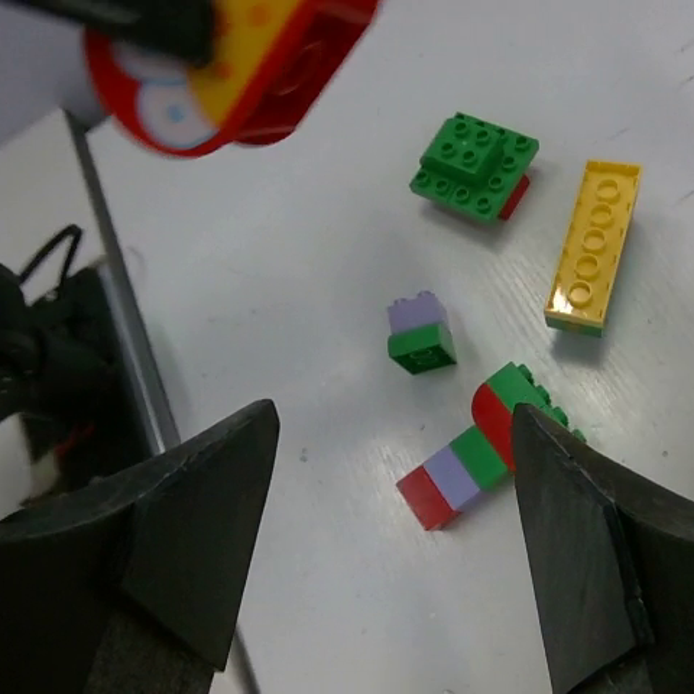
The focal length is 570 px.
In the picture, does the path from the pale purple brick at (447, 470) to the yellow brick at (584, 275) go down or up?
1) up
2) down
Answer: 1)
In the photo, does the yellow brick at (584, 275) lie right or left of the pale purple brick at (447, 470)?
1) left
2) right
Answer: 2)
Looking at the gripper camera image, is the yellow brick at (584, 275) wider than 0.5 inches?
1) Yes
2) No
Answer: 1)
